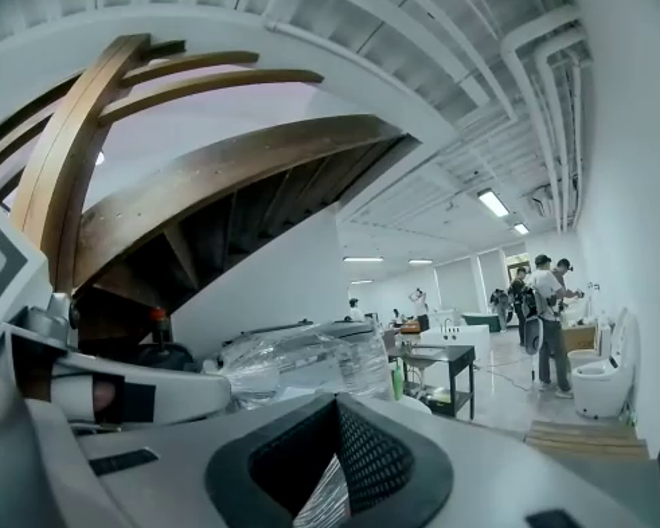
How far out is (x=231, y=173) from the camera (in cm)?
61.4

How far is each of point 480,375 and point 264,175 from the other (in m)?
3.609

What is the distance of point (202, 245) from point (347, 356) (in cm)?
102.4

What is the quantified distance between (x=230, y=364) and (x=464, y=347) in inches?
82.93

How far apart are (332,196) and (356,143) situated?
1138mm

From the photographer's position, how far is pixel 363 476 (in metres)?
0.061

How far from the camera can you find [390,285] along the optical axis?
4528 millimetres

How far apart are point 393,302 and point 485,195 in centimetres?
298.4

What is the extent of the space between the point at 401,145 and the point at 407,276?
3443 mm

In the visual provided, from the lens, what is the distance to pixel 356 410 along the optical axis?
8.0 cm

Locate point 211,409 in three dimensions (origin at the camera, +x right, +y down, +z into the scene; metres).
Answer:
(-0.072, 0.083, 0.092)

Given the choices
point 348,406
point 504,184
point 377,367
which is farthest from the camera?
point 504,184

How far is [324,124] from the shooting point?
2.990 feet

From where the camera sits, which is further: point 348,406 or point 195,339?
point 195,339

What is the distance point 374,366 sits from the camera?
67.8cm

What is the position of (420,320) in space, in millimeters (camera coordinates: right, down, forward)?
(2084, 1265, 4307)

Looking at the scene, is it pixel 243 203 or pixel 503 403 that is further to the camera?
pixel 503 403

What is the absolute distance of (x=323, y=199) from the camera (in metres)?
1.999

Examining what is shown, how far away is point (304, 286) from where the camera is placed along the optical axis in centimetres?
201.6

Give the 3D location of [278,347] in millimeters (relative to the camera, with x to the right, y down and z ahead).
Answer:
(-151, 240, 550)

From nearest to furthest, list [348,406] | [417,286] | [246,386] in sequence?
1. [348,406]
2. [246,386]
3. [417,286]

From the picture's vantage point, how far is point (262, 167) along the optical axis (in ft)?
2.225

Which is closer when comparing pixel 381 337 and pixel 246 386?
pixel 246 386
